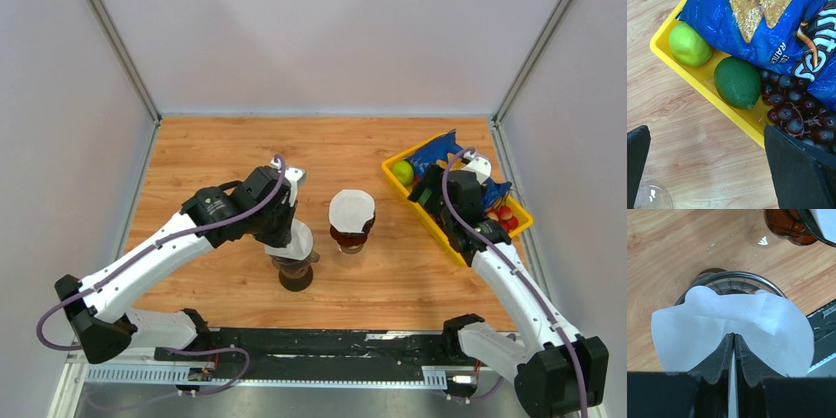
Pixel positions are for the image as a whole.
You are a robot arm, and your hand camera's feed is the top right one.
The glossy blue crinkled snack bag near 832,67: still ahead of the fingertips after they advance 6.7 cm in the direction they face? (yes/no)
Yes
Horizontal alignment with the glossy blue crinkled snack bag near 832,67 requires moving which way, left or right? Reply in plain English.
To grasp the glossy blue crinkled snack bag near 832,67, the jaws have to slide right.
